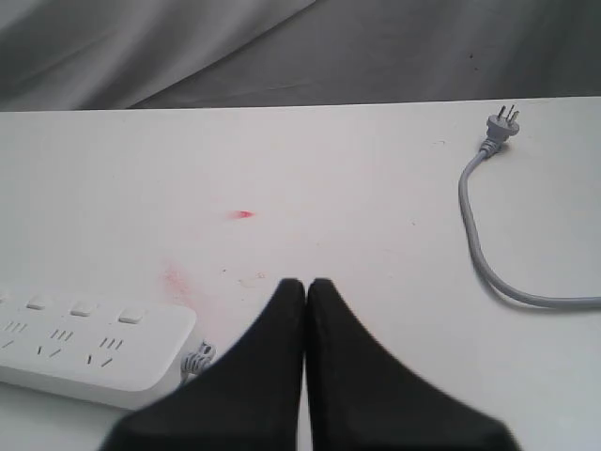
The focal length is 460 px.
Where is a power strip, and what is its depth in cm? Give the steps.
Position in the image: (86, 348)
Edge pixels: (92, 401), (102, 301)
Size in pixels = √((102 - 92)² + (401 - 301)²) = 100 px
Physical size ≈ 7.4 cm
Distance from the camera = focal length · physical size / size in pixels = 460 · 7.4 / 100 = 34.0 cm
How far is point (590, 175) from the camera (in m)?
0.471
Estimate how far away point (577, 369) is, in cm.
29.6
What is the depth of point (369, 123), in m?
0.636
